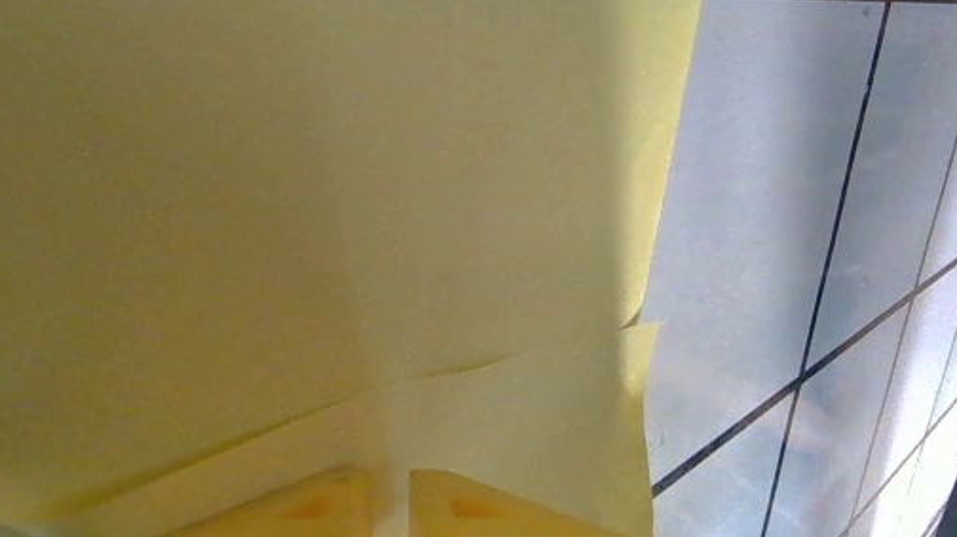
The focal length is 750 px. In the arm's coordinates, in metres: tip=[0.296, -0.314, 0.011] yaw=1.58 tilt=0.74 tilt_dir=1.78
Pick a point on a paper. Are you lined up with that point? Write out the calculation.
Paper: pixel (280, 93)
Spot straight below the gripper: (377, 499)
Gap right in the picture ≈ -0.012 m
Gap up in the picture ≈ 0.052 m
Picture right, in the arm's axes = (cos(yaw), sin(yaw)) = (cos(1.58), sin(1.58)) = (-0.009, 1.000)
Picture up, in the arm's axes = (-sin(yaw), cos(yaw)) = (-1.000, -0.009)
Move = gap right * picture right + gap up * picture up = -0.012 * (-0.009, 1.000) + 0.052 * (-1.000, -0.009) = (-0.052, -0.012) m
New position = tip + move = (0.296, -0.314) + (-0.052, -0.012) = (0.244, -0.326) m
Length of the move = sqrt((-0.052)^2 + (-0.012)^2) = 0.053 m
Lined up (within 0.02 m)? 0.053 >= 0.02, so no
